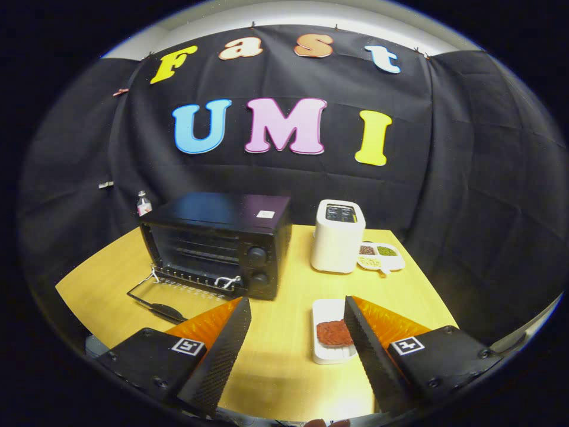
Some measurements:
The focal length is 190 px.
Looking through the camera, the spot at pixel (265, 332) is about 0.287m away.
The spot at pixel (356, 118) appears at a camera distance of 0.746m.
The distance from the camera to the spot at pixel (328, 146) is 0.803m.
From the lens, the spot at pixel (399, 310) is about 0.309m away.
Seen from the camera, the spot at pixel (422, 243) lies at a depth of 0.866m.
The estimated depth of the spot at pixel (281, 126) from the camera is 0.786m.
The spot at pixel (422, 243) and the spot at pixel (356, 118) sit about 0.822m from each other.
